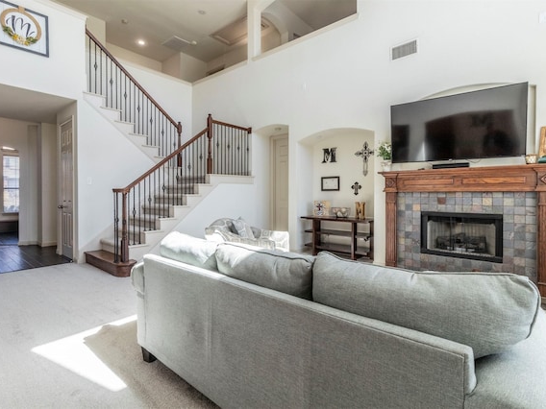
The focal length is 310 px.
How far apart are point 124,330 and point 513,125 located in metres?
4.46

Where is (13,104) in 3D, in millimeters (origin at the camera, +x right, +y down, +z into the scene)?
(-4233, -1641, 4983)

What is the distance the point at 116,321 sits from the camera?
8.94 feet

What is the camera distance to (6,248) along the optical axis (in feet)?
20.2

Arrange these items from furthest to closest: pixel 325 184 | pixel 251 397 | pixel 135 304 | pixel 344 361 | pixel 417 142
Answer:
pixel 325 184 > pixel 417 142 > pixel 135 304 > pixel 251 397 > pixel 344 361

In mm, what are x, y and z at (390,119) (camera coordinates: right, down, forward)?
(1662, -1204, 4467)

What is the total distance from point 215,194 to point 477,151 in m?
3.93

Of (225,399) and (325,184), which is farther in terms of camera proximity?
(325,184)

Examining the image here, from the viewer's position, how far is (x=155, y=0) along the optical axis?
6.23 meters

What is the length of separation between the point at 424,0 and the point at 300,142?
105 inches

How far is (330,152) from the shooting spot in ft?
19.4

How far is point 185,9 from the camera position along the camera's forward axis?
6531 millimetres

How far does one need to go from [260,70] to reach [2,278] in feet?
17.7

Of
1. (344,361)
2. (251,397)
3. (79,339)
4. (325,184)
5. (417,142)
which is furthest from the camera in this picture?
(325,184)

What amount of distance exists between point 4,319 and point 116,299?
3.03ft

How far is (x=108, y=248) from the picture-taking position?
16.4 ft

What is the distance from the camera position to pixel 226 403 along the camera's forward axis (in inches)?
58.2

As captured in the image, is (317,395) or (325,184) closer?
(317,395)

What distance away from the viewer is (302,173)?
5873 millimetres

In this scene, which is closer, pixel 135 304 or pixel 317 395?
pixel 317 395

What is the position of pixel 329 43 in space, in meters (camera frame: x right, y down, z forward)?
(0.93, -2.68, 5.22)

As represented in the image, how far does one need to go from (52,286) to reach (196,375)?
3.04 m

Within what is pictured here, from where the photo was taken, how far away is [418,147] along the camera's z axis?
418 cm
